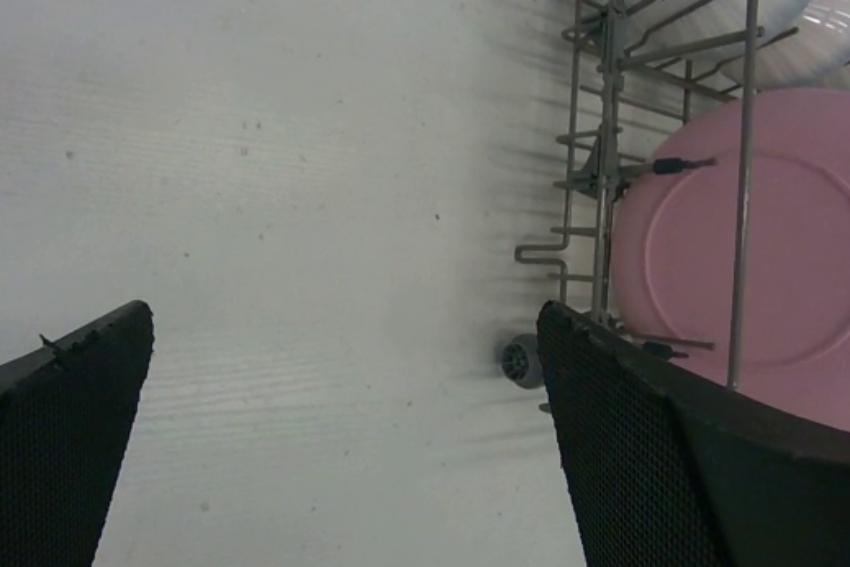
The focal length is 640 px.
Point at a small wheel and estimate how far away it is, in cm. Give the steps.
Position in the image: (519, 364)
Edge pixels: (516, 337), (525, 387)
Size in the image = sqrt((525 - 516)**2 + (387 - 337)**2) = 51 px
True size ~ 3.2 cm
Distance = focal length * true size / size in the image = 640 * 3.2 / 51 = 40.2 cm
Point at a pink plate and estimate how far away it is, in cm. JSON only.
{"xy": [814, 308], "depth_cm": 31.9}
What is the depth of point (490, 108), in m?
0.424
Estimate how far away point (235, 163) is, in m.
0.331
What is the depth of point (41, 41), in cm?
28.1
